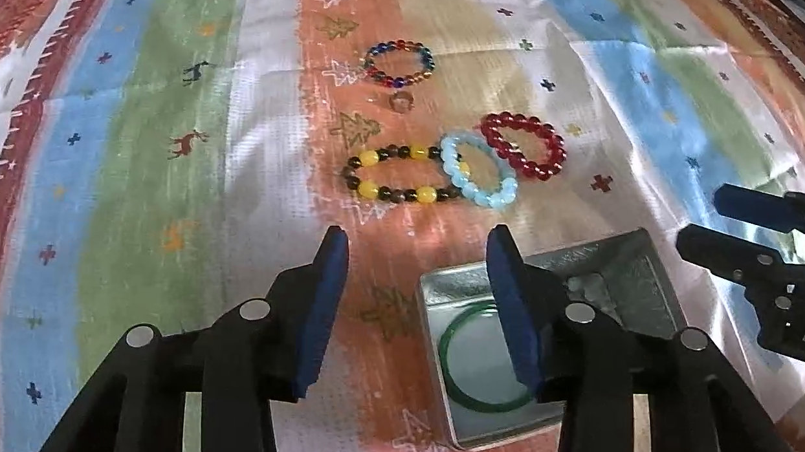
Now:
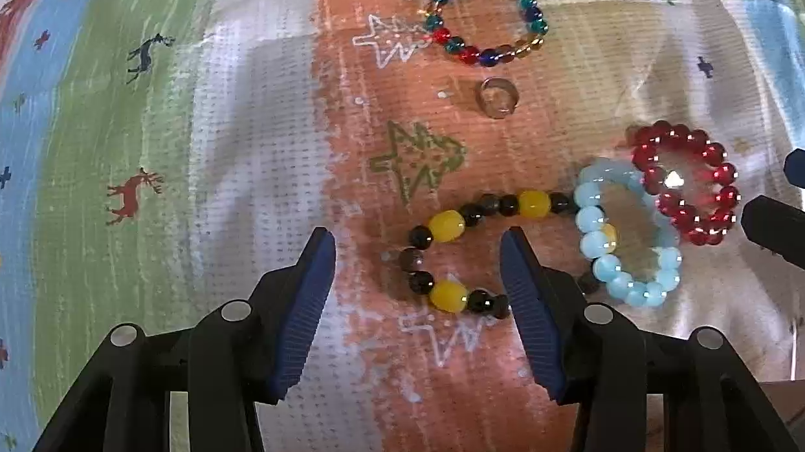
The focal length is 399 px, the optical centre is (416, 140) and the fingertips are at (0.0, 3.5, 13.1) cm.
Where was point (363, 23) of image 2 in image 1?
[328, 64]
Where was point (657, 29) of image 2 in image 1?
[511, 64]
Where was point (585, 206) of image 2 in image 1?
[446, 149]
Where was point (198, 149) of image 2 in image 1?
[232, 120]
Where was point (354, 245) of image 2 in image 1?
[318, 165]
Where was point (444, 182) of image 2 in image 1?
[369, 140]
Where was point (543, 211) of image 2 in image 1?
[424, 156]
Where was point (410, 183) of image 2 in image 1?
[350, 140]
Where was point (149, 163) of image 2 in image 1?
[200, 127]
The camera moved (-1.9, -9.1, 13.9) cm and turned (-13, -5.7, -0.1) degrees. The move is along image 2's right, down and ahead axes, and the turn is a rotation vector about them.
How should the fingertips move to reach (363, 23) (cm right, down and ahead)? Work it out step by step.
Same point in image 1: (328, 64)
Lens distortion: small
With the camera's turn undone = (328, 64) rotated by (13, 5.7, 0.1) degrees = (364, -34)
Shift in y = -34 - 23 = -57 px
Pixels from centre = -34 - 140 = -174 px
Depth = (focal length · move down - pixels from centre · move ahead) / shift = (399 · (-9.1) - (-174) · 13.9) / (-57) = (-3630.9 - (-2418.6)) / (-57) = -1212.3 / (-57) = 21.3 cm
Right of the camera ≈ -2.9 cm
Down from the camera ≈ -6.5 cm
From the fingertips = (right, down, depth) - fingertips = (-2.9, -6.5, 21.3) - (0.0, 3.5, 13.1) = (-2.9, -10.0, 8.2) cm
Between the fingers? no
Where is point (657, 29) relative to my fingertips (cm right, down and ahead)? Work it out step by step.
Same point in image 1: (511, 64)
Lens distortion: too large to triangulate
Depth ≈ 21.2 cm
Right of the camera ≈ 15.3 cm
Down from the camera ≈ -7.1 cm
From the fingertips = (right, down, depth) - fingertips = (15.3, -7.1, 21.2) - (0.0, 3.5, 13.1) = (15.3, -10.6, 8.1) cm
Between the fingers? no
